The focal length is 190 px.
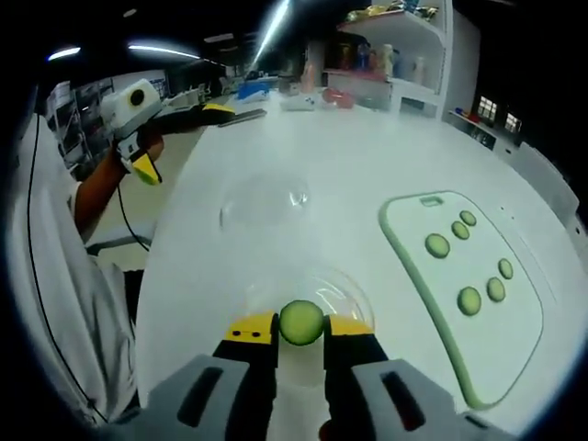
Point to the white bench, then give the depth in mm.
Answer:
(367,156), 334 mm

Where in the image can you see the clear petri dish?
(317,287)

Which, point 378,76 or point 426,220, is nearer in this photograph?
point 426,220

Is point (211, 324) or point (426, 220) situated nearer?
point (211, 324)

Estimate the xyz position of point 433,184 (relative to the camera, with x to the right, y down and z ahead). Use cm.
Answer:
(22.1, -6.3, 27.5)

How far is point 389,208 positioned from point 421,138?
41.1 centimetres

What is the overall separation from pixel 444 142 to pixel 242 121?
0.649 metres

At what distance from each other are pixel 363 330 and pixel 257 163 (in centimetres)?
29.5

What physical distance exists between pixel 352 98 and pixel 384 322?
0.737 meters

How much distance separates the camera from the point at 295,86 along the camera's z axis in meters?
0.905

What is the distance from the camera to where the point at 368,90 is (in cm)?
75.0

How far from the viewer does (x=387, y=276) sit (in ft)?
0.532

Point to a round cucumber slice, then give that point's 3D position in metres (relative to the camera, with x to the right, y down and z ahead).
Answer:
[301,322], at (-0.001, 0.065, 0.111)

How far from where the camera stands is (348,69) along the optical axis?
0.953m

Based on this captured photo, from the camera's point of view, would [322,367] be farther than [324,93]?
No

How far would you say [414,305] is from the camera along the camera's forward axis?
13.9 centimetres

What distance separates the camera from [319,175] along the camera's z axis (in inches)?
11.01

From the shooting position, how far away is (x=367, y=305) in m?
0.143

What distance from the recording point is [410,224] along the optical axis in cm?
20.1

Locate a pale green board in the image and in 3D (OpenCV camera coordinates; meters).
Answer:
[432, 303], at (0.114, 0.073, 0.134)

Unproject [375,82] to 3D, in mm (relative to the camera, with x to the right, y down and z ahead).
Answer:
(327, -640, 681)
